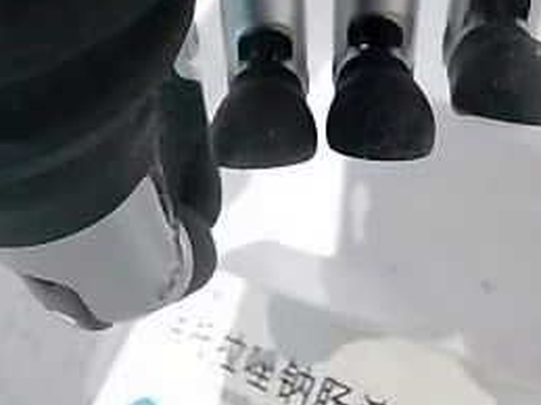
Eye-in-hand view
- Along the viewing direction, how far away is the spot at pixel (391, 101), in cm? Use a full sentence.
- Measured from the camera, the spot at pixel (391, 101) is 11.5 cm away.
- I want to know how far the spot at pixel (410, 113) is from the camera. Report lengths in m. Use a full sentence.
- The spot at pixel (410, 113) has a depth from the camera of 0.115 m.
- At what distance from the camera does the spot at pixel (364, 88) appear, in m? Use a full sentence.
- In camera coordinates, the spot at pixel (364, 88) has a depth of 0.117 m.
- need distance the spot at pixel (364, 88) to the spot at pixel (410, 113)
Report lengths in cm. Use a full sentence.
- The direct distance between the spot at pixel (364, 88) and the spot at pixel (410, 113) works out to 1.0 cm.
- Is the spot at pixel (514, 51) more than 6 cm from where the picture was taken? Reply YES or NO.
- YES.
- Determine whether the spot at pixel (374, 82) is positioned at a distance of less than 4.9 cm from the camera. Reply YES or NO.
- NO.
